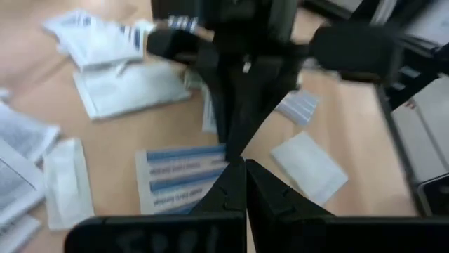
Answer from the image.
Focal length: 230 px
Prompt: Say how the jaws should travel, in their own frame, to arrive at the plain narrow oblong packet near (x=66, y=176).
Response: left: 11.1cm, down: 2.2cm, forward: 2.6cm

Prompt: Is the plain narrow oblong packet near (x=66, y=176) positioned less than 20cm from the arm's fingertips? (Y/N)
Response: Y

